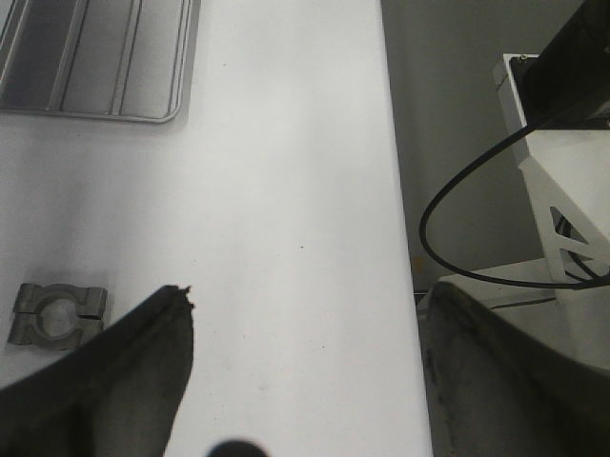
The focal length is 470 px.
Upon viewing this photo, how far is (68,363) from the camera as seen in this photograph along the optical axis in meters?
0.077

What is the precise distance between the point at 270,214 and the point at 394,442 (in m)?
0.175

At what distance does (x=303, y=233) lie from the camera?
1.146 feet

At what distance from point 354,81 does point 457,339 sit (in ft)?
1.127

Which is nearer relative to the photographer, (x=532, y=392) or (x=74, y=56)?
(x=532, y=392)

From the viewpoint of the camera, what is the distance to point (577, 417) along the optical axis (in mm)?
63

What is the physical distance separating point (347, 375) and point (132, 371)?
0.252m

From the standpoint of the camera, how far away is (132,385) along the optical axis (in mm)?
83

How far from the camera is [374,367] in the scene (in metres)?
0.317

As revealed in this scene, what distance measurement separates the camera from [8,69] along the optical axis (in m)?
0.368

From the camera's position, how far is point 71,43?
38.6cm

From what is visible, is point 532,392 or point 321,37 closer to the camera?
point 532,392

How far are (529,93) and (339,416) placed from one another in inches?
12.24

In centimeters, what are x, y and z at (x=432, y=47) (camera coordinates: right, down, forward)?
(35.6, -45.2, 132.5)

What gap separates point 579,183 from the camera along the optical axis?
391mm

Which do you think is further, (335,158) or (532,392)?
(335,158)

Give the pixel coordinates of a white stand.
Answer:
(562,190)

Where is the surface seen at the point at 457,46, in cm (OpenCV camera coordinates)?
(43.0, -45.9, 133.7)
